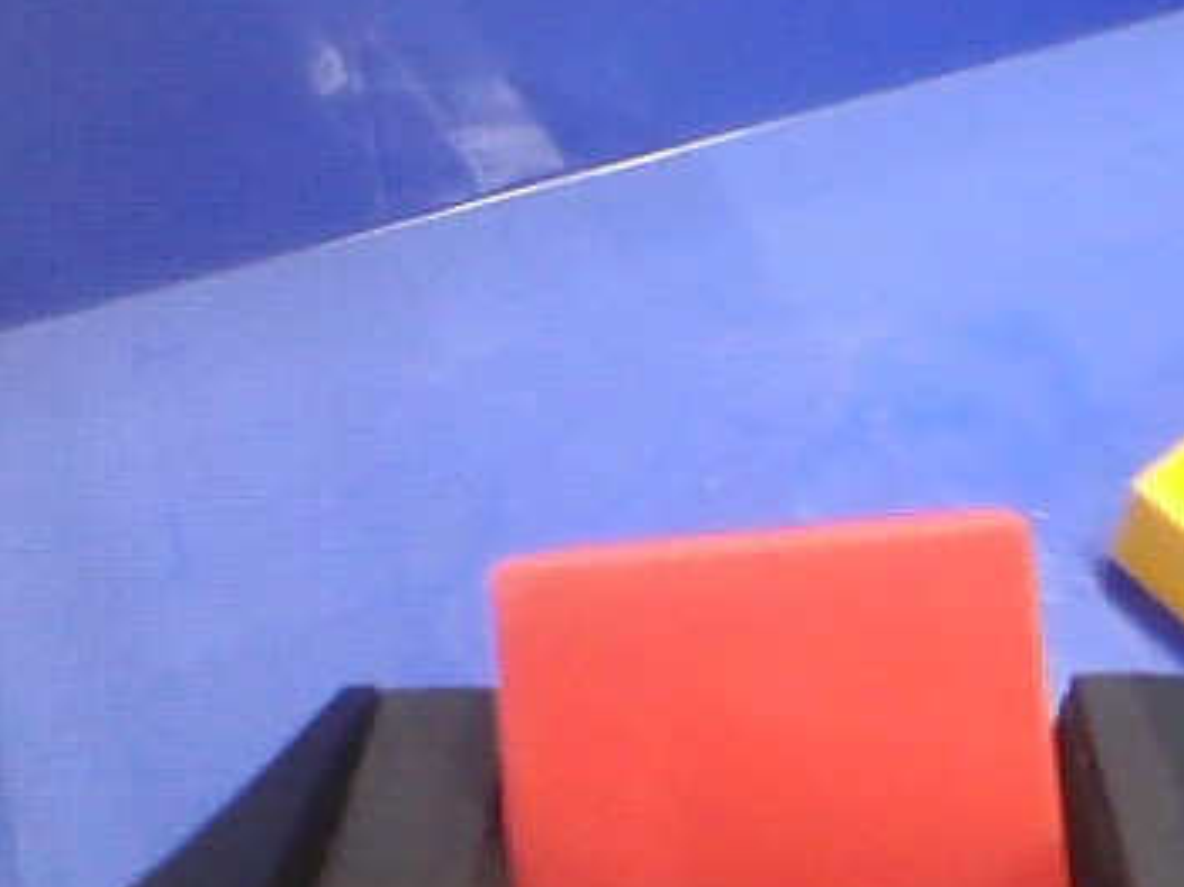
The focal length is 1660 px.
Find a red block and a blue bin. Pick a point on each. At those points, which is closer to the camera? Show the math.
Red block: at (784, 824), depth: about 10.2 cm
Blue bin: at (396, 109), depth: about 44.9 cm
Comparison: 10.2 < 44.9
Closer to the camera: red block
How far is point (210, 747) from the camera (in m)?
0.37
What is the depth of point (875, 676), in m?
0.10
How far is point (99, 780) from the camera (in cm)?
36.4
